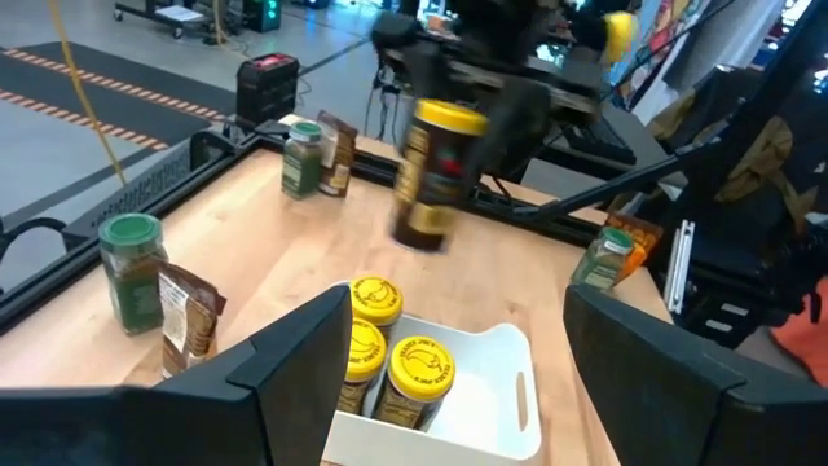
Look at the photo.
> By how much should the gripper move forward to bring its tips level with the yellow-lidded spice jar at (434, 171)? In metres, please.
0.201m.
